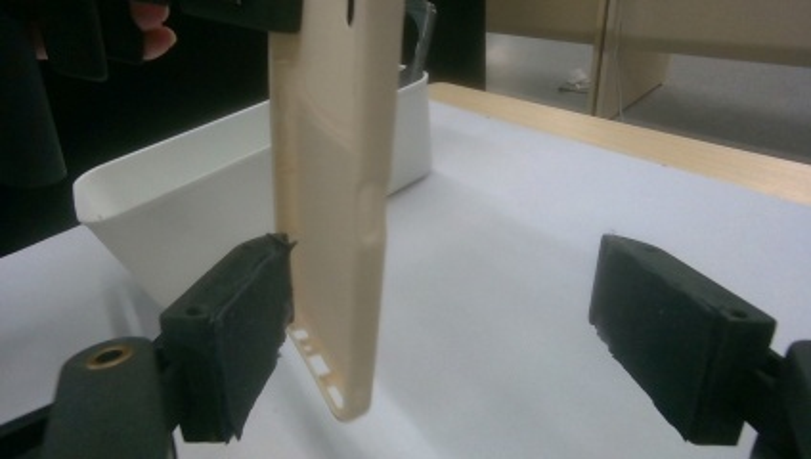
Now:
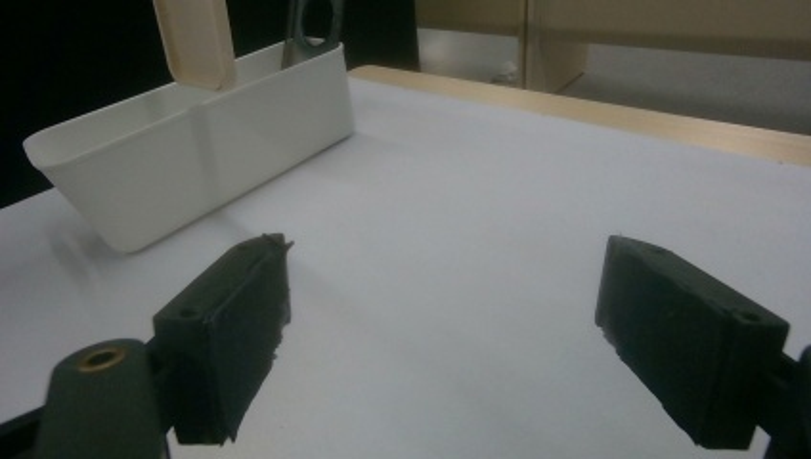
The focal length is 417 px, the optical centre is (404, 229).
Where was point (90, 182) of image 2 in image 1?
[137, 238]
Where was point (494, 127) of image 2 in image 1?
[603, 178]
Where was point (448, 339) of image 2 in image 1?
out of view
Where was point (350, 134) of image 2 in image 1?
[427, 174]
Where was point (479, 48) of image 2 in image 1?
[545, 54]
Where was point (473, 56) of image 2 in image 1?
[539, 62]
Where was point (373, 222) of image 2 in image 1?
[460, 304]
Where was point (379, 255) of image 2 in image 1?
[470, 356]
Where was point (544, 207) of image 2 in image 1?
hidden
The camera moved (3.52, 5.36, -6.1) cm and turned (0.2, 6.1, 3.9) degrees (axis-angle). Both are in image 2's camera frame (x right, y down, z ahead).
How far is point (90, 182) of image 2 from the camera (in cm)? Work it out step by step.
Same point in image 1: (137, 238)
Lens distortion: small
With the camera's turn undone = (137, 238) rotated by (-0.2, -6.1, -3.9) degrees = (71, 261)
Disparity in y = 261 - 182 = 79 px
Pixels from centre = 261 - 229 = 32 px
Depth = (focal length · move down - pixels from centre · move ahead) / disparity = (417 · 5.36 - 32 · (-6.1)) / 79 = (2235.12 - (-195.2)) / 79 = 2430.32 / 79 = 30.8 cm
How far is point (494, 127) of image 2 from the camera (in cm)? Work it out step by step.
Same point in image 1: (603, 178)
Lens distortion: small
With the camera's turn undone = (603, 178) rotated by (-0.2, -6.1, -3.9) degrees = (547, 170)
Disparity in x = 547 - 494 = 53 px
Pixels from centre = 547 - 404 = 143 px
Depth = (focal length · move right - pixels from centre · move ahead) / disparity = (417 · 3.52 - 143 · (-6.1)) / 53 = (1467.84 - (-872.3)) / 53 = 2340.14 / 53 = 44.2 cm
